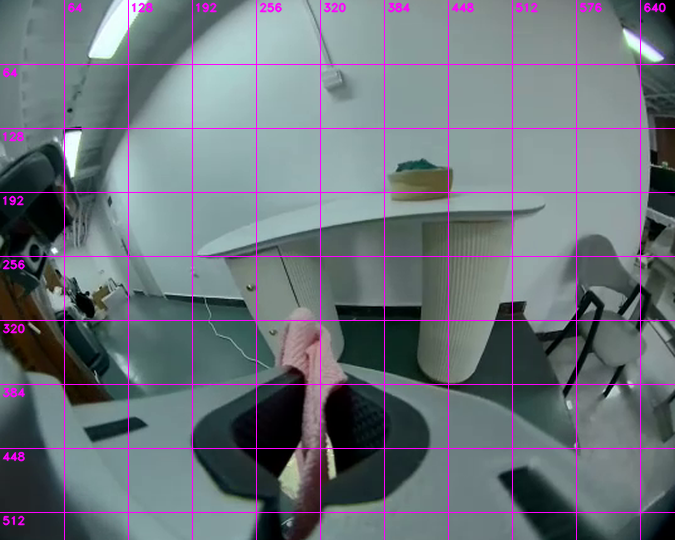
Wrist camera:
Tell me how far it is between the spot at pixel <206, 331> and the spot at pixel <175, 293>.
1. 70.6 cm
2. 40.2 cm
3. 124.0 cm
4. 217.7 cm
3.
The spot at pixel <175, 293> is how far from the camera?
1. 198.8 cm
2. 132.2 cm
1.
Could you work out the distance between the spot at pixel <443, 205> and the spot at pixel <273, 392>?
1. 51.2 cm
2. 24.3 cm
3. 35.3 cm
1.
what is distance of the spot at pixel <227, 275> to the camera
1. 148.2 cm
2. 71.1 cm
1.
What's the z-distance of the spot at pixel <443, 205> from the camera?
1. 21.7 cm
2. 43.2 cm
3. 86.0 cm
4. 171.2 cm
2.
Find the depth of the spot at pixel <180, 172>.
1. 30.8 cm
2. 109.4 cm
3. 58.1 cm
2.
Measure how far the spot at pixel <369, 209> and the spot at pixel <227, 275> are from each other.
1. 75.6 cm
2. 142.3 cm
2.
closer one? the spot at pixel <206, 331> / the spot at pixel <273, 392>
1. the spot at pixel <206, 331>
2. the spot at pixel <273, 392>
2.
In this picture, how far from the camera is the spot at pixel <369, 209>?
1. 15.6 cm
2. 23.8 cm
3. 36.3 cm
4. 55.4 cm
4.
